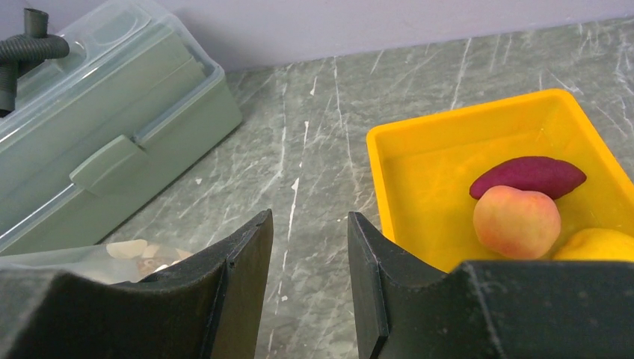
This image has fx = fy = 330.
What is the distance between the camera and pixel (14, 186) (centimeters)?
41 cm
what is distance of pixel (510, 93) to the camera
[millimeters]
478 mm
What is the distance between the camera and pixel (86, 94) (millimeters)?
404 mm
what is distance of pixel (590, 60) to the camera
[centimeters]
47 cm
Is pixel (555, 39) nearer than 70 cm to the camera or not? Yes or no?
yes
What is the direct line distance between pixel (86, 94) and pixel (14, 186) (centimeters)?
15 cm
